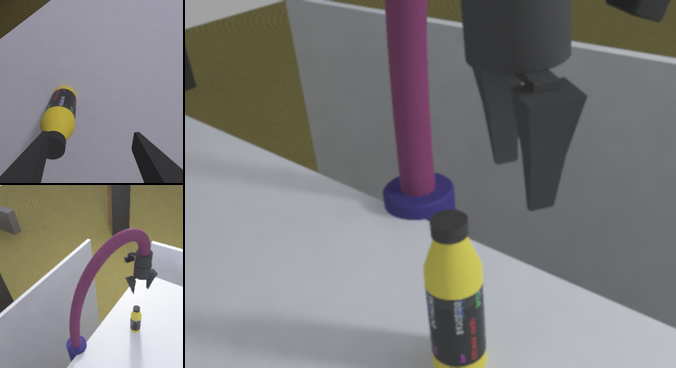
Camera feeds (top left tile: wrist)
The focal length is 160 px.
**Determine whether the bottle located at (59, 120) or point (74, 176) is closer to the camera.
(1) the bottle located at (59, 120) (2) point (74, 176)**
1

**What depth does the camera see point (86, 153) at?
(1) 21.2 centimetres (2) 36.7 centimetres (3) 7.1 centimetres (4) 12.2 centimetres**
2

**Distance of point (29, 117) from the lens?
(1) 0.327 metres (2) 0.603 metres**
1

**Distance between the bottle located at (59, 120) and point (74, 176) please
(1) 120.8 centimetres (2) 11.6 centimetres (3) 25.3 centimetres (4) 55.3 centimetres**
3

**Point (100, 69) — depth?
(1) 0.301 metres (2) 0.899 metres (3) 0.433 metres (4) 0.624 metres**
1

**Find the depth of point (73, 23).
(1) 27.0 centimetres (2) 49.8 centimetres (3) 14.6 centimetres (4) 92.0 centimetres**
1

